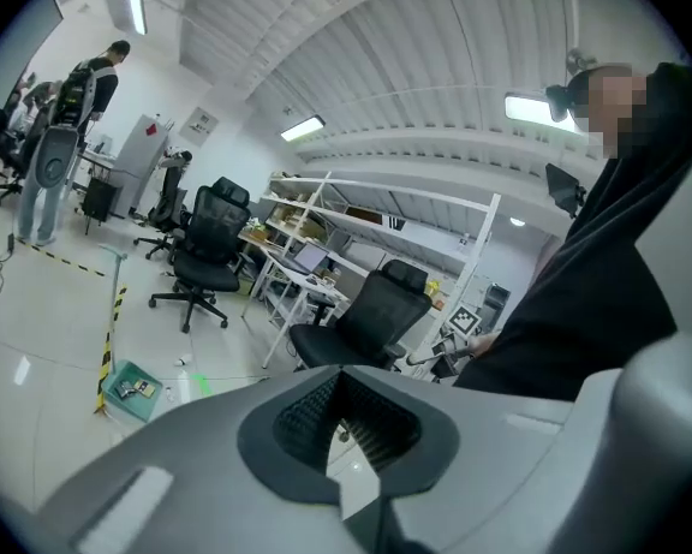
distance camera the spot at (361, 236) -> The depth is 2.413 m.
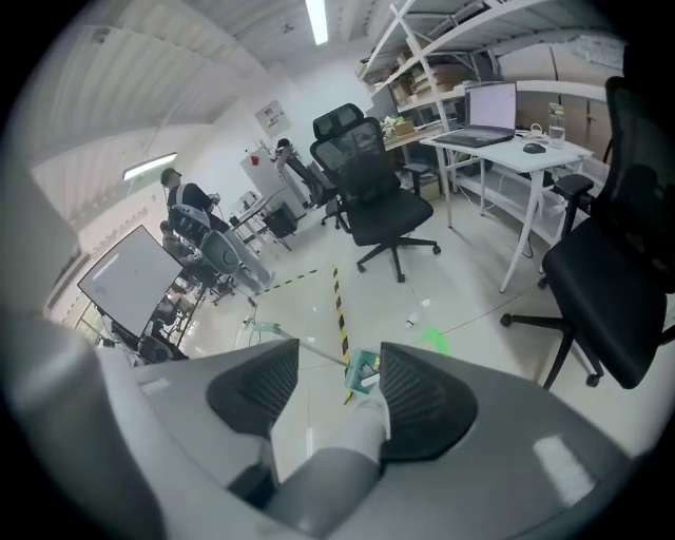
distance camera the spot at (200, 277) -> The depth is 2.383 m.
